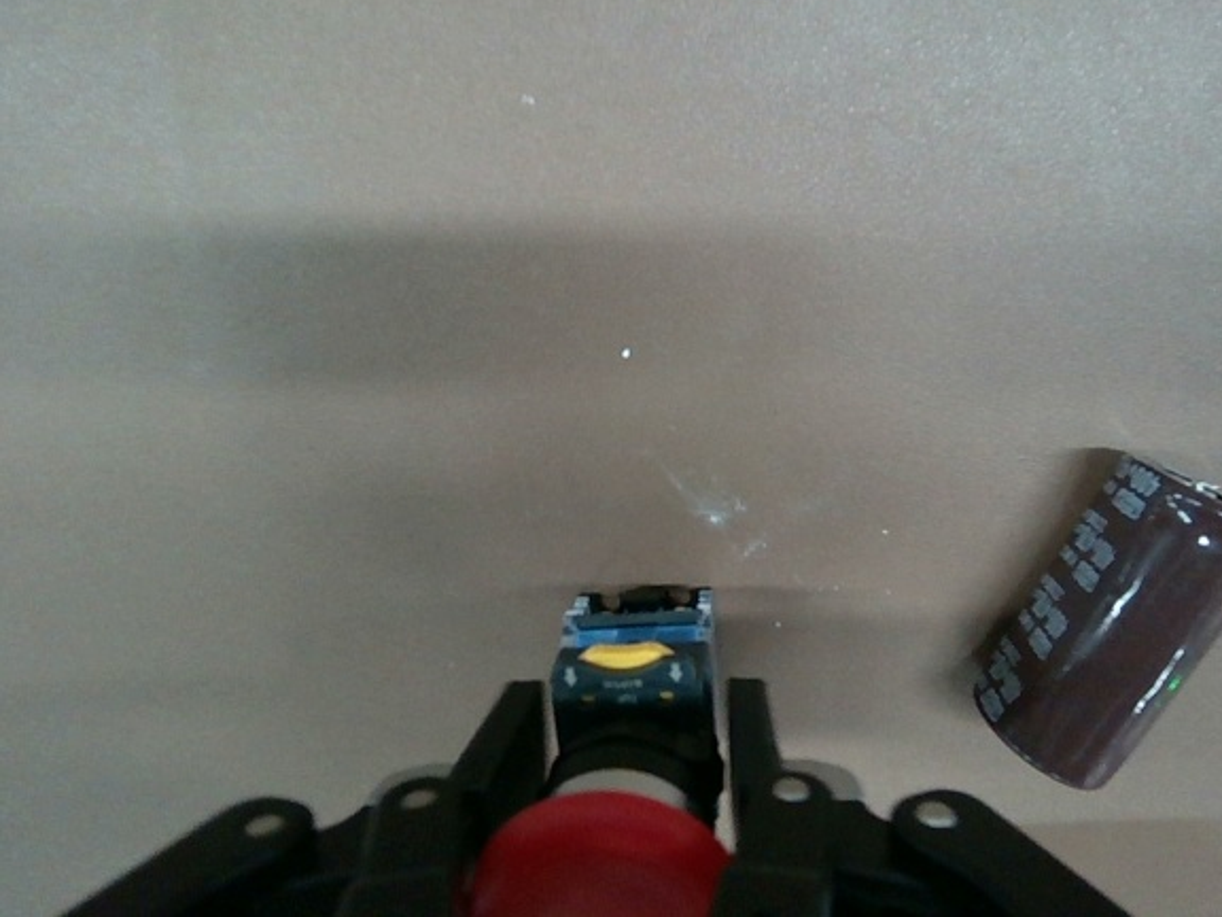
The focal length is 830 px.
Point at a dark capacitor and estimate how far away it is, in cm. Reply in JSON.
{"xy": [1123, 620], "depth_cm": 15.4}
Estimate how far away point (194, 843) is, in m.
0.106
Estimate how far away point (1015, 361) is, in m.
0.164
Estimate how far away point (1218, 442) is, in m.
0.168
